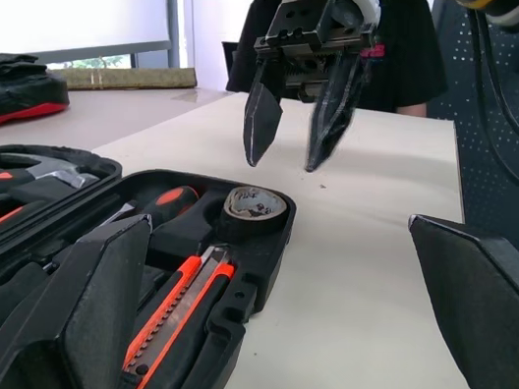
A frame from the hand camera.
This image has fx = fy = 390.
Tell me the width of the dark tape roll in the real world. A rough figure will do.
It's about 0.04 m across.
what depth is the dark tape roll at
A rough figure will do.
I'd estimate 0.26 m.
